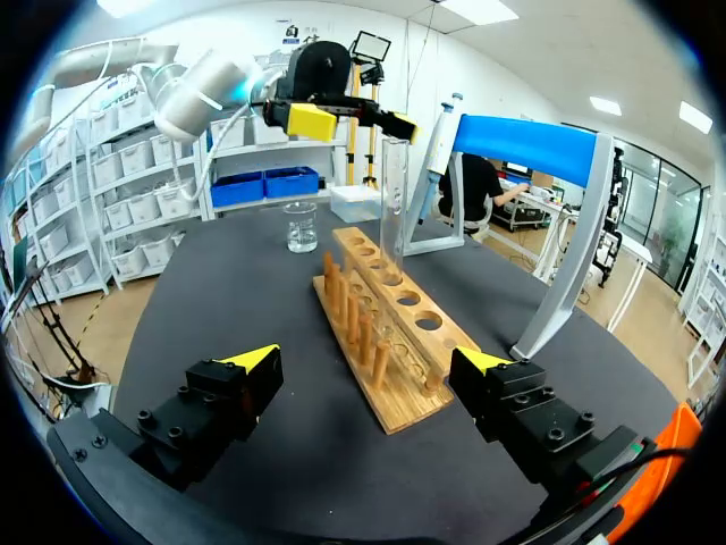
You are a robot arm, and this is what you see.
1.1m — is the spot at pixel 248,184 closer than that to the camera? No.
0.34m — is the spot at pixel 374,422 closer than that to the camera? Yes.
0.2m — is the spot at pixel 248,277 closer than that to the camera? No.
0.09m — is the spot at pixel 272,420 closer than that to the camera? No.
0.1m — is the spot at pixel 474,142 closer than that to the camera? No.
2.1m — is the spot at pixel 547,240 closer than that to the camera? Yes.
